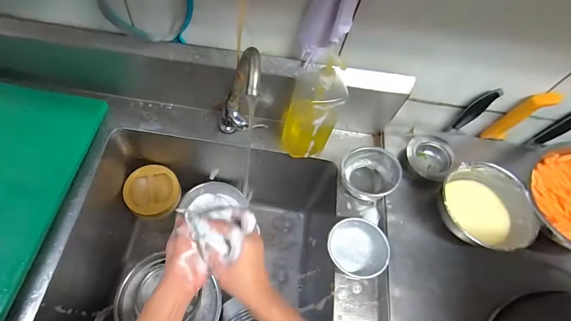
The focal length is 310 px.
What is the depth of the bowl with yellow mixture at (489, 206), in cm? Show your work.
Endpoints: (438, 207), (535, 207)
Physical span ~ 18.0 cm
Apparent span = 535 - 438 = 97 px
Distance = focal length * physical span / apparent span = 310 * 18.0 / 97 = 57.5 cm
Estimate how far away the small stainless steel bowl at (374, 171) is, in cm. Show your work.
Endpoints: (340, 173), (402, 173)
Physical span ~ 12.7 cm
Apparent span = 402 - 340 = 62 px
Distance = focal length * physical span / apparent span = 310 * 12.7 / 62 = 63.5 cm
